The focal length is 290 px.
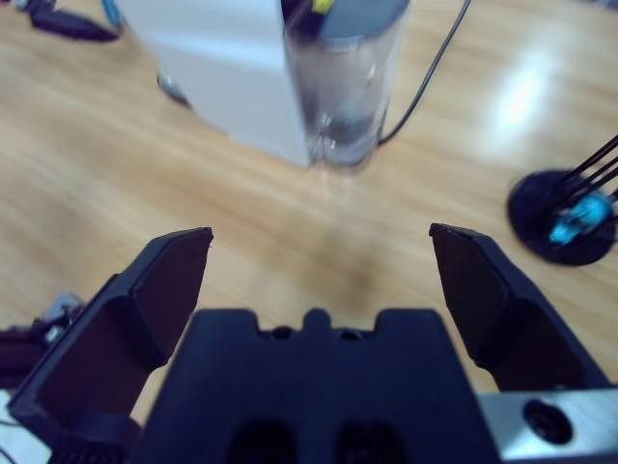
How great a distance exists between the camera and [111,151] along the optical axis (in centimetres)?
40.7

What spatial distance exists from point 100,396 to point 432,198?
33.6 cm

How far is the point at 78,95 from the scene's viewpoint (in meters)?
0.45

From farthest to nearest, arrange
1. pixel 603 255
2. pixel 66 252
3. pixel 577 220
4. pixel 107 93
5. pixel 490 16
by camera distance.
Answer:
pixel 107 93 > pixel 490 16 > pixel 66 252 > pixel 603 255 > pixel 577 220

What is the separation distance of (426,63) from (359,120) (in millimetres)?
205

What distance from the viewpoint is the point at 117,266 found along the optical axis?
1.152 ft

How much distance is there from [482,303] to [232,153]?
0.37 meters

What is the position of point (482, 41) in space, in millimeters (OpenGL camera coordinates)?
(228, 281, -389)

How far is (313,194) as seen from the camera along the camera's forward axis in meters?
0.35

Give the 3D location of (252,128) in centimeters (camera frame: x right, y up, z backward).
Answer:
(-7.5, 13.7, -33.5)

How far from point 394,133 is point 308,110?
13.9 centimetres

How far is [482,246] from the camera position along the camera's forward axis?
3.61 inches

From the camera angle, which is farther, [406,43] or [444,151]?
[406,43]

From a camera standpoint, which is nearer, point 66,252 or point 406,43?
point 66,252

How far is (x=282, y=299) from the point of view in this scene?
317mm

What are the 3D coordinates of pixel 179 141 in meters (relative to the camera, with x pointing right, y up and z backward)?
(-0.191, 0.144, -0.399)

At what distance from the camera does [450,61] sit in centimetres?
38.5

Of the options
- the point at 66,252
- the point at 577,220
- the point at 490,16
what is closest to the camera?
the point at 577,220

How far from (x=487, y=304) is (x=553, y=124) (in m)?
0.39

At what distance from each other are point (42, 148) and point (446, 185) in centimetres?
58.1

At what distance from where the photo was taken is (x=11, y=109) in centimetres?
46.3

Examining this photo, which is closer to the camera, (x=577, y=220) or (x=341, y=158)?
(x=577, y=220)

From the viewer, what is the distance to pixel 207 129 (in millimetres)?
399
